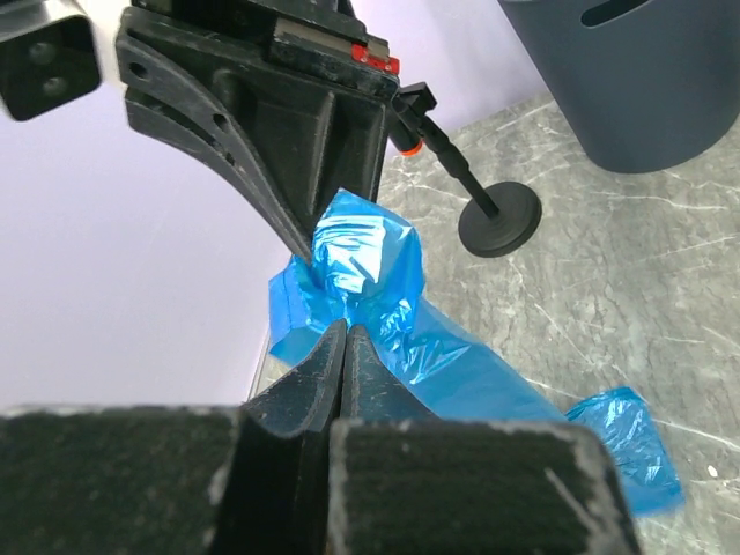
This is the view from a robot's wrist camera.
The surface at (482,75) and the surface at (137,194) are 55 cm apart.
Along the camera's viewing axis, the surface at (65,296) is 56 cm out.
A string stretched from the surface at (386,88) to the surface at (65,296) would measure 55 cm.
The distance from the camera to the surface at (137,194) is 66 cm.
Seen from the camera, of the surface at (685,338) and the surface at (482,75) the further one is the surface at (482,75).
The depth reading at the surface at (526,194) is 57 cm.
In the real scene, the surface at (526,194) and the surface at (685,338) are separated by 25 cm, point to point.
